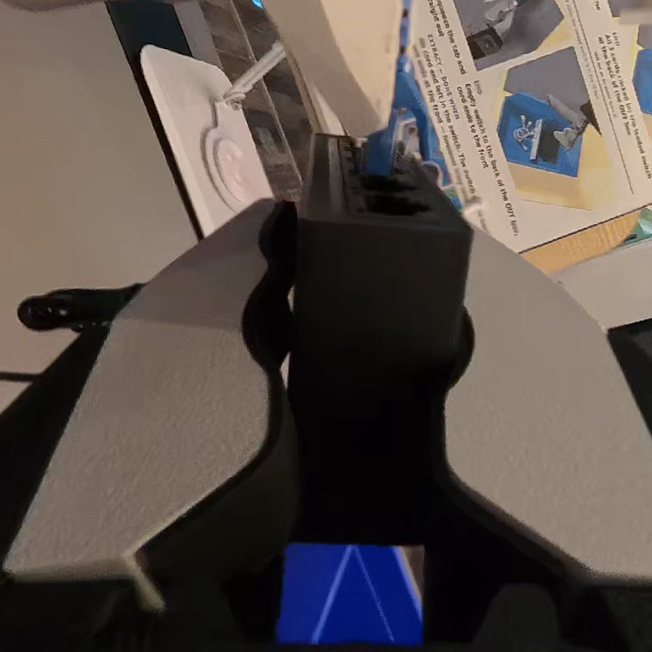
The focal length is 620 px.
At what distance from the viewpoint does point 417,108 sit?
1.497 ft

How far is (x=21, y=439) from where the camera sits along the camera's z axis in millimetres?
78

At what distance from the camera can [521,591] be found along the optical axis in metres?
0.06

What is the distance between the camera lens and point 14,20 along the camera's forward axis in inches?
14.73

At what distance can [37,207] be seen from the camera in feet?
1.17

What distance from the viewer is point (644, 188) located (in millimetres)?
477

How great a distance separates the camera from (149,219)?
17.67 inches
